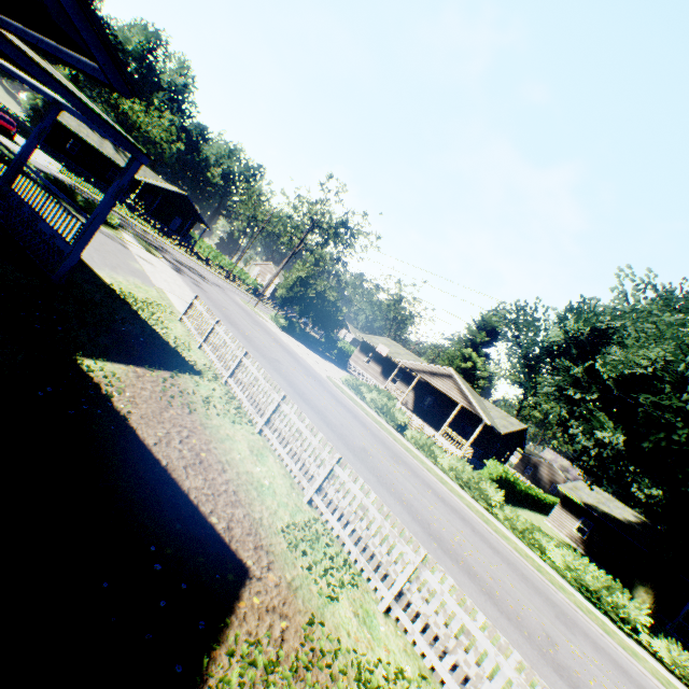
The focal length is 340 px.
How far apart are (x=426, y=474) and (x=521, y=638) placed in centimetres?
1010

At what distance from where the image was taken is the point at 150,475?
536 cm

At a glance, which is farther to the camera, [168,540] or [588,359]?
[588,359]

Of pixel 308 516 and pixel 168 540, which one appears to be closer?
pixel 168 540

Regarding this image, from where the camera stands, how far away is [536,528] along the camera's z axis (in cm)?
1858

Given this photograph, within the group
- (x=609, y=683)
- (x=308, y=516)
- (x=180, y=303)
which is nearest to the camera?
(x=308, y=516)

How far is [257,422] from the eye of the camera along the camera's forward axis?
9695 mm

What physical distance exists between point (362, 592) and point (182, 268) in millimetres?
29434

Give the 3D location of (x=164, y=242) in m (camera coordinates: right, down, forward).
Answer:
(-20.50, -11.56, 39.16)

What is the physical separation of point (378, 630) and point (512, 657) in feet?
6.42

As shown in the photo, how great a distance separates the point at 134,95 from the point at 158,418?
17.7 feet

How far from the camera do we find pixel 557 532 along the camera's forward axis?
32531mm

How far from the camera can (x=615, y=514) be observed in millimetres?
31516

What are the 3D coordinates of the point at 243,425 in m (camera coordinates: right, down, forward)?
(-2.68, 2.16, 9.16)

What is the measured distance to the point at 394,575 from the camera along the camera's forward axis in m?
6.13

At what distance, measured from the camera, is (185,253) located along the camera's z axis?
4369cm

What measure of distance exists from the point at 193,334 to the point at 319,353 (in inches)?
1043

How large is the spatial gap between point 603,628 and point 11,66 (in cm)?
3123

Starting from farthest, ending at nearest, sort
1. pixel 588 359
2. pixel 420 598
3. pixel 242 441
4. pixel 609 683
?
pixel 588 359
pixel 609 683
pixel 242 441
pixel 420 598

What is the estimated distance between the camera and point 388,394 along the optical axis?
1277 inches

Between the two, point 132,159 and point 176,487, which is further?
point 132,159

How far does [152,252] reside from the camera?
25906 millimetres

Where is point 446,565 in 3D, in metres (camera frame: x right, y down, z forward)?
(2.80, 6.09, 9.48)
